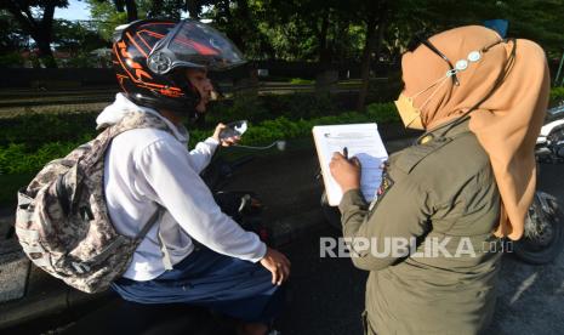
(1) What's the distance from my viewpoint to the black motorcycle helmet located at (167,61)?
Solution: 43 inches
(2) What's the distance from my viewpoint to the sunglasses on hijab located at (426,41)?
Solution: 38 inches
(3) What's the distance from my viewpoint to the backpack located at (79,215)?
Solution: 40 inches
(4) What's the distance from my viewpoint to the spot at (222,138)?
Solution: 60 inches
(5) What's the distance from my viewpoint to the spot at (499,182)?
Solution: 35 inches
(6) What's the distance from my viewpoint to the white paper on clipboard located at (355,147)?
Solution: 53 inches
